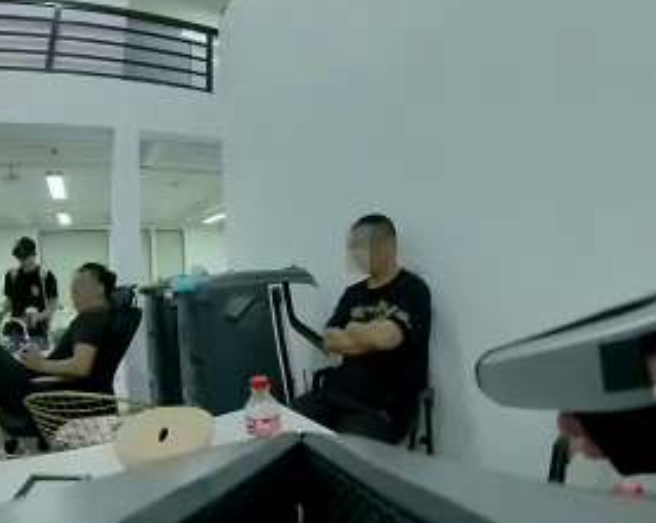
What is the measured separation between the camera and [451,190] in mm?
1377

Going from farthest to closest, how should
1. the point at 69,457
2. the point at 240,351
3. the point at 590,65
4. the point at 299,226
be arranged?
the point at 299,226 > the point at 240,351 > the point at 590,65 > the point at 69,457

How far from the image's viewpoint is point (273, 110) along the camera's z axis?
235.9 cm

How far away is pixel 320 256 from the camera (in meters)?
2.01

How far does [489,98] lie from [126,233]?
8.651ft

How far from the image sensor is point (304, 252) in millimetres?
2134

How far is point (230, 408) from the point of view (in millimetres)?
1443

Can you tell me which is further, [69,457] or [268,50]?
[268,50]

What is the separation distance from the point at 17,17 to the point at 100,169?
196.8cm

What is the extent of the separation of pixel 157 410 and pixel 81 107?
291.2 centimetres

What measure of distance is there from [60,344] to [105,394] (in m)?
0.34

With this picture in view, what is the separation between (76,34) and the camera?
2459mm

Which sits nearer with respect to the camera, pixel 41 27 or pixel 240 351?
pixel 240 351

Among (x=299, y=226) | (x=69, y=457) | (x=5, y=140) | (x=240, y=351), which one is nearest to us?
(x=69, y=457)

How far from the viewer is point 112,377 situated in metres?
1.58

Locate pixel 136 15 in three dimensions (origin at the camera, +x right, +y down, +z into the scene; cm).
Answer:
(-179.0, -238.1, 271.7)

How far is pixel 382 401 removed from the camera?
1.23 metres

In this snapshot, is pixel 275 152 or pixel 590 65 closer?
pixel 590 65

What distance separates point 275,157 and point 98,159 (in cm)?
258.2

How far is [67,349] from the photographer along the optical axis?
1456 millimetres

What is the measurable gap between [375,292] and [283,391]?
631mm

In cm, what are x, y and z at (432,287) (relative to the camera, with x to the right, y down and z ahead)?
(43.2, 10.8, 146.0)

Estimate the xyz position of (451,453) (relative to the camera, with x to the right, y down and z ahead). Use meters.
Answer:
(0.530, 0.807, 1.383)
